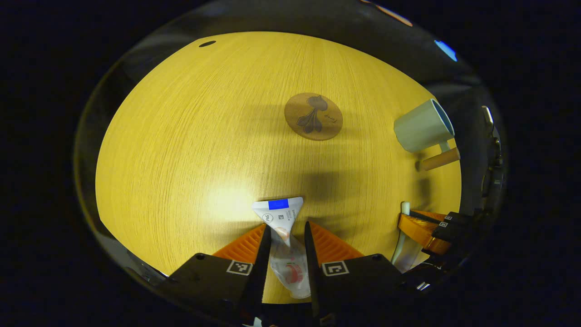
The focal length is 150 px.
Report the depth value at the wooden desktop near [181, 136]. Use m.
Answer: 0.139 metres
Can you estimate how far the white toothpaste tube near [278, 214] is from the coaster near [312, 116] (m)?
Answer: 0.137 metres
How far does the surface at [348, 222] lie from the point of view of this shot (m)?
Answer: 0.156 metres
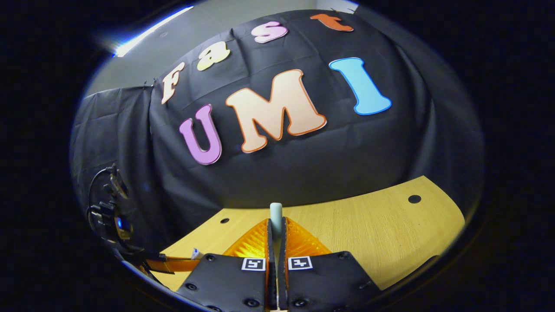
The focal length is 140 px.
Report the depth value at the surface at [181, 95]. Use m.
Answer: 0.631 metres
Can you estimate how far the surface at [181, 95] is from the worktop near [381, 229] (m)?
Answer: 1.201 metres
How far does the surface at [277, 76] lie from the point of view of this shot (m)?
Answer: 0.500 metres
